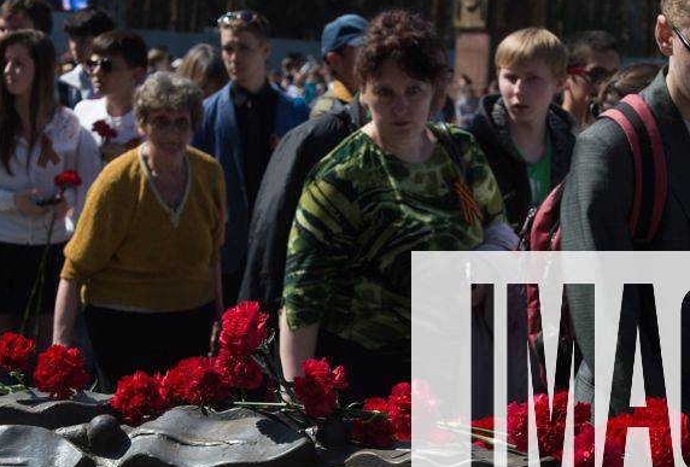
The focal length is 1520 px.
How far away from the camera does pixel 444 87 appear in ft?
11.2

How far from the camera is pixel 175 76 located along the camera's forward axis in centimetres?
466

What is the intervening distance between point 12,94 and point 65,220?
47cm

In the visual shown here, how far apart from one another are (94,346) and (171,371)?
2.19m

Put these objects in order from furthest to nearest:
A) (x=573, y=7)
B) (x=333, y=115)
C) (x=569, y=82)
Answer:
(x=573, y=7), (x=569, y=82), (x=333, y=115)

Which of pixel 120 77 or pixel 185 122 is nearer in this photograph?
pixel 185 122

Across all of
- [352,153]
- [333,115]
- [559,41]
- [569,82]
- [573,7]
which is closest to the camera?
[352,153]

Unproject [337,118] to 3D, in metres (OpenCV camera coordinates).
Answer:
(-0.02, -0.30, 3.97)

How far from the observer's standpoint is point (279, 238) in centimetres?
370

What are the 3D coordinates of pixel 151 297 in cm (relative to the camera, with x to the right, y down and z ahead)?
(-57, 19, 448)

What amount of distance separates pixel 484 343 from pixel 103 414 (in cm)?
142

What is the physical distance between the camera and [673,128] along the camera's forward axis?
95.1 inches

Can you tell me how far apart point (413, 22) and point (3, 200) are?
2.25 metres

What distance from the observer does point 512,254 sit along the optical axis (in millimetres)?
3137

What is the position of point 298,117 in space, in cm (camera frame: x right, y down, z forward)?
(-18, -44, 580)

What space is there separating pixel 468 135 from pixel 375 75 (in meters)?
0.32

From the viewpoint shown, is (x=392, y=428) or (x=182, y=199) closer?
(x=392, y=428)

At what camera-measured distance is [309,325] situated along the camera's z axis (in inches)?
125

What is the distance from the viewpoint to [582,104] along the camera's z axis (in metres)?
5.80

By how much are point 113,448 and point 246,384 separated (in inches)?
9.4

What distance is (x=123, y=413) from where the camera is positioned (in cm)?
230

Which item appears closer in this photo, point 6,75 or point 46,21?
point 6,75

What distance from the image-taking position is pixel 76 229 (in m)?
4.40
